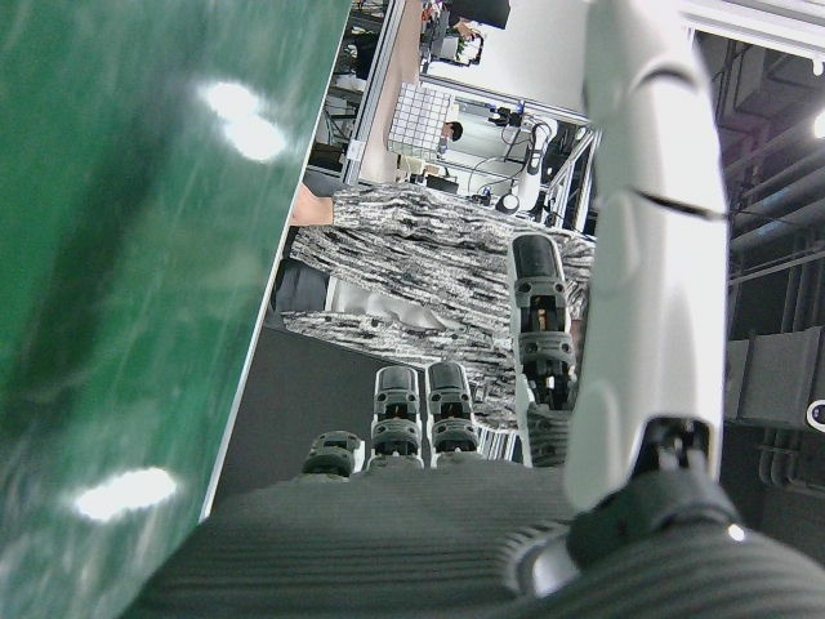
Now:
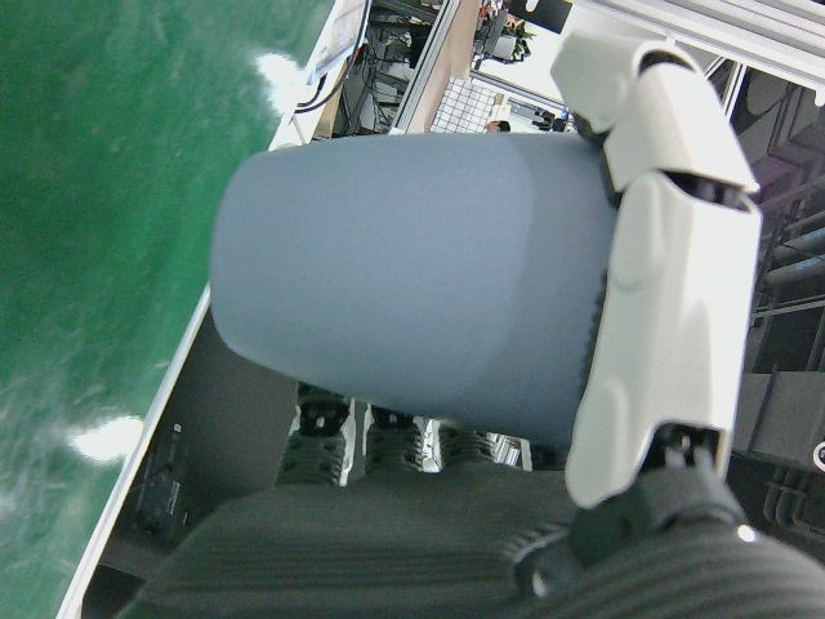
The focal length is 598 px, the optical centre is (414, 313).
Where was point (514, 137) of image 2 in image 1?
moved
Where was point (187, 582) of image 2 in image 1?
on the gripper
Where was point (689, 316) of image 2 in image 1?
moved
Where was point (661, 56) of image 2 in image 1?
moved
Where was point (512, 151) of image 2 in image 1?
moved
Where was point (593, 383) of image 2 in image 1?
on the gripper
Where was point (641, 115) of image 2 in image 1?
moved
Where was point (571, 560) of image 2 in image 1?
on the gripper
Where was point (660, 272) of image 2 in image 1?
moved
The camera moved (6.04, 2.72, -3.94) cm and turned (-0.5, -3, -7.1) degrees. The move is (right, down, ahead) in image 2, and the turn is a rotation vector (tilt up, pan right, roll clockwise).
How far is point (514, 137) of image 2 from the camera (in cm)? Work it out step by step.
Same point in image 1: it moved, so can't triangulate
Depth ≈ 11.3 cm
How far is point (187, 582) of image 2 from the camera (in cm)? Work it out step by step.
Same point in image 1: it moves with the camera, so can't triangulate
Depth ≈ 8.2 cm
